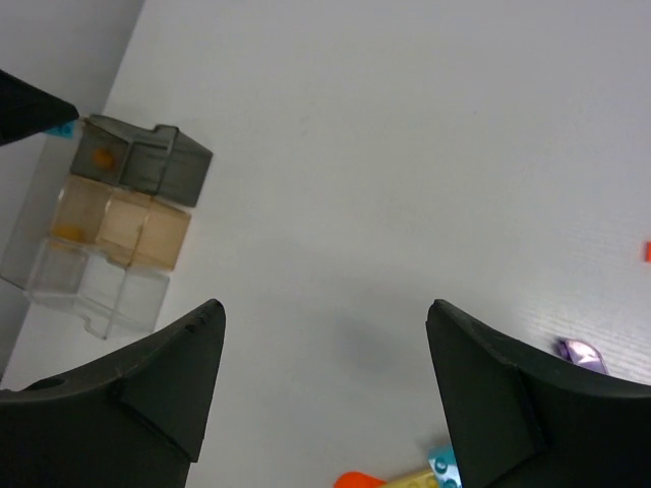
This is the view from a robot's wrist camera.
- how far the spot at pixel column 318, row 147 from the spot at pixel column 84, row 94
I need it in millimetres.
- It comes to 474mm.
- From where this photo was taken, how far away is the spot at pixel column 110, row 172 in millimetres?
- Close to 538mm.
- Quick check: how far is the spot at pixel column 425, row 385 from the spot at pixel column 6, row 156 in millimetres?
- It's about 662mm.
